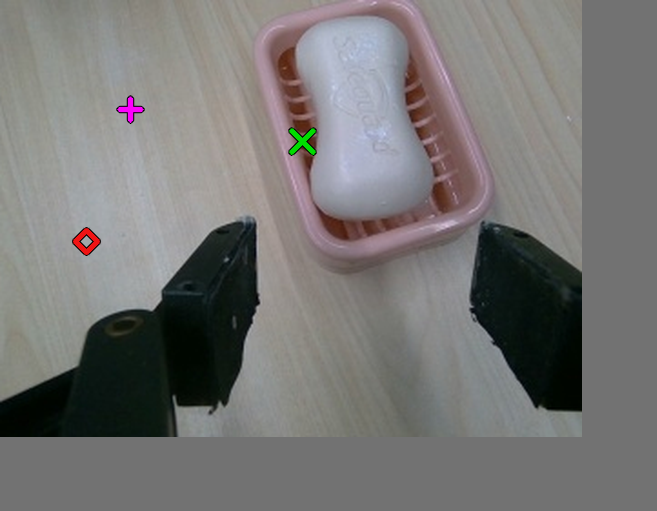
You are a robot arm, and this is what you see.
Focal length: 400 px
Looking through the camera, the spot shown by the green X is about 17.9 centimeters away.
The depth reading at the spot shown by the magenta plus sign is 22.0 centimeters.
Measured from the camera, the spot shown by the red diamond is 20.5 centimeters away.
